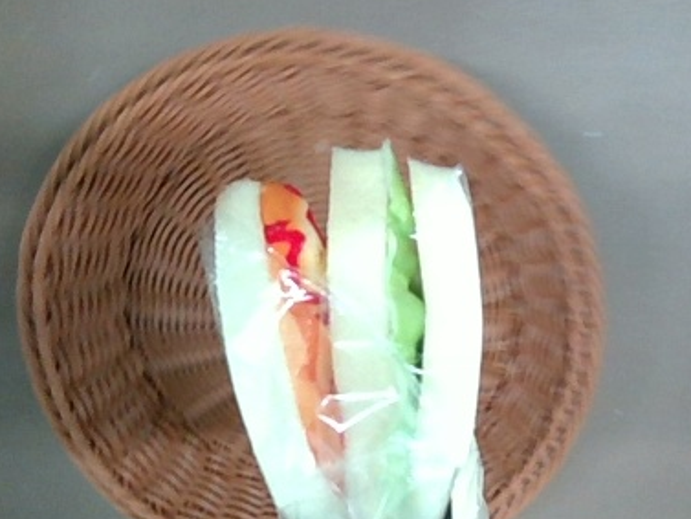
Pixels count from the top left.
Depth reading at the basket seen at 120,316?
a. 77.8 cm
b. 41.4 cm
b.
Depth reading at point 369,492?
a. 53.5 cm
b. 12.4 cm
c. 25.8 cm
b.
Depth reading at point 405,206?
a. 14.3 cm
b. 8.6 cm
a.
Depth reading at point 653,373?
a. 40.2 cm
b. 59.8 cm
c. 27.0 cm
a.
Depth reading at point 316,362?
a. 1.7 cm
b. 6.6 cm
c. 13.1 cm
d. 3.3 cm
c.
